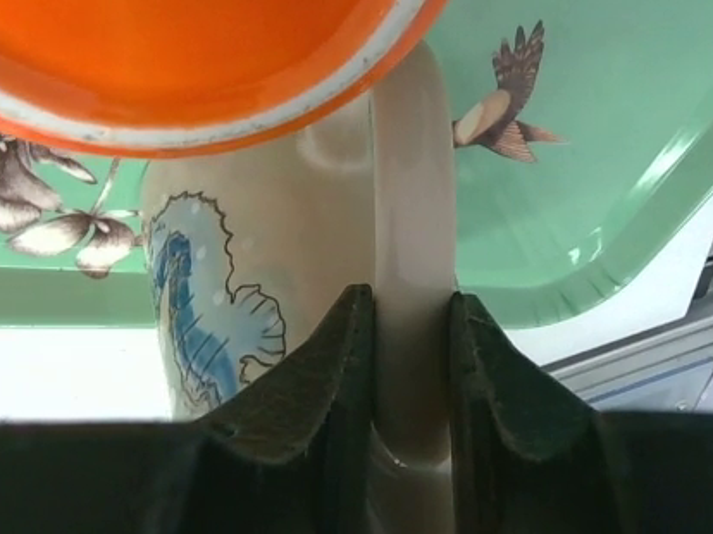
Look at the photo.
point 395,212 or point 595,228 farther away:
point 595,228
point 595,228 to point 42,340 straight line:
232 mm
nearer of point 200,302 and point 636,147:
point 200,302
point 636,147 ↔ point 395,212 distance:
168 mm
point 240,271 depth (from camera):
164 mm
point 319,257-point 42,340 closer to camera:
point 319,257
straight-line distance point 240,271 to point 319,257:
19 mm
